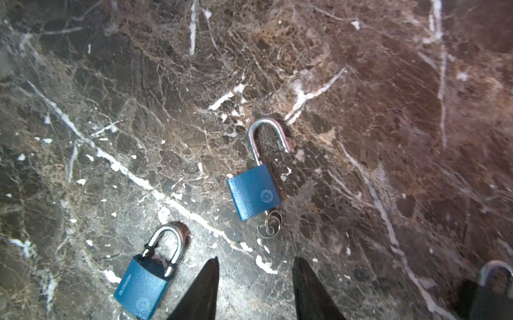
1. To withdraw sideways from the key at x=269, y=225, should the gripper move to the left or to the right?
left
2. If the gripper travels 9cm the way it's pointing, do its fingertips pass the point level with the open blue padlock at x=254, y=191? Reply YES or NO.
YES
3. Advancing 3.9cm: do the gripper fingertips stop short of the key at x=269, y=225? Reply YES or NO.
YES
